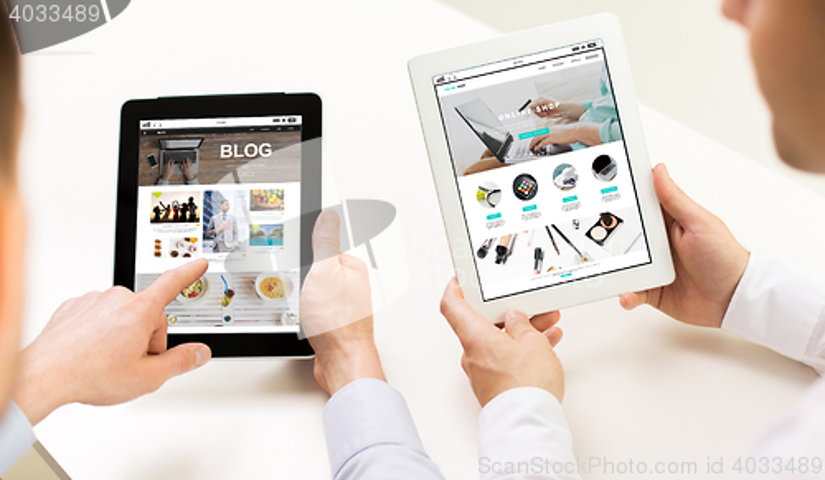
true width of the black tablet pc at (223, 213)	18.4 cm.
the black tablet pc at (223, 213) depth estimate	53.7 cm.
